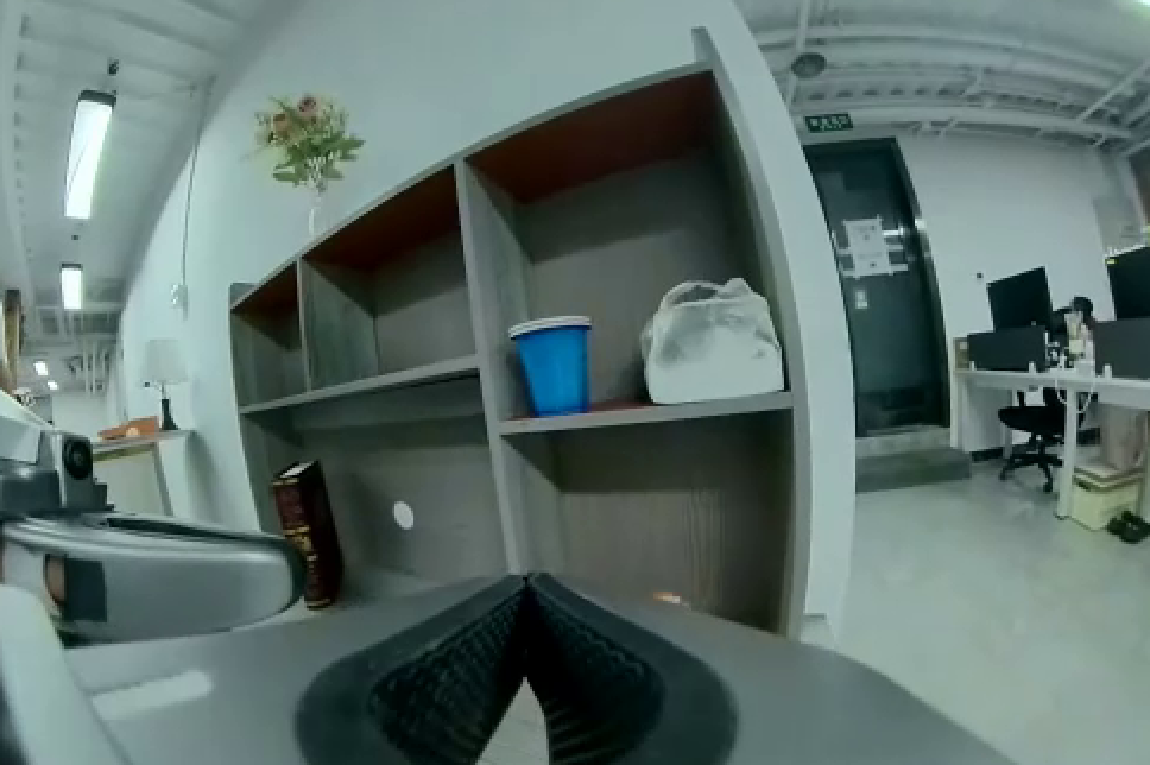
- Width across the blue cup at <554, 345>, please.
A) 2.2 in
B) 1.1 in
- A
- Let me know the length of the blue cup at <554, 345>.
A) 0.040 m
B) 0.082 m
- B
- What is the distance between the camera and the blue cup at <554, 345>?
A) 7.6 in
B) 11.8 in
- B
